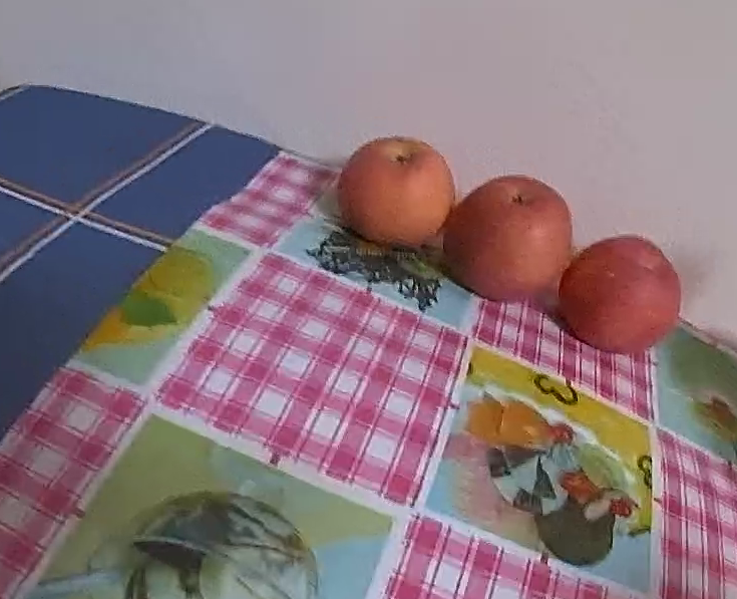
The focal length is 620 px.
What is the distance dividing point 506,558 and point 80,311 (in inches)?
9.24

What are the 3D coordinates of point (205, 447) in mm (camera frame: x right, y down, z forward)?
(-68, 60, 243)

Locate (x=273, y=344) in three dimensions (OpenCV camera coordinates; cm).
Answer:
(-4.6, 2.1, 29.3)

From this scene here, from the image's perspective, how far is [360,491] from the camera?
0.24m

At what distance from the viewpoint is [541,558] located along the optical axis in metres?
0.24

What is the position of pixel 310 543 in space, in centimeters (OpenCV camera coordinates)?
(-2.2, 9.3, 22.2)

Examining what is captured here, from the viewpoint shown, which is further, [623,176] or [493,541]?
[623,176]

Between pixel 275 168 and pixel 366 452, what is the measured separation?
248mm

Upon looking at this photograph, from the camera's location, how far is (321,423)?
0.27 m

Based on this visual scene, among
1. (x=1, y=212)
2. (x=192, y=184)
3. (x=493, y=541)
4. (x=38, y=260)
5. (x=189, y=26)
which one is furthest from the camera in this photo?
(x=189, y=26)

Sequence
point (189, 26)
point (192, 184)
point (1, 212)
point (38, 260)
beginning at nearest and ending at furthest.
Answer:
point (38, 260), point (1, 212), point (192, 184), point (189, 26)

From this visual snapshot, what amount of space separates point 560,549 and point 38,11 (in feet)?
1.88

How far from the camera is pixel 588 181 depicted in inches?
16.34

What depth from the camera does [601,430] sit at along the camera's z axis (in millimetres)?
308

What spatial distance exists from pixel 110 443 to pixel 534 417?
20.3 centimetres

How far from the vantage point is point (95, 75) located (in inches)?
18.75

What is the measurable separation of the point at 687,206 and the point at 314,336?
11.23 inches

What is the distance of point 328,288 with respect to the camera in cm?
33.8

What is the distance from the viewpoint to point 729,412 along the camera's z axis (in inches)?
14.32

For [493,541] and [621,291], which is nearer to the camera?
[493,541]

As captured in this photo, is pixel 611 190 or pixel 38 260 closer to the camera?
pixel 38 260

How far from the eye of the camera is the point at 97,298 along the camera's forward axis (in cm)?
29.7

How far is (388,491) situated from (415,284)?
5.92 inches
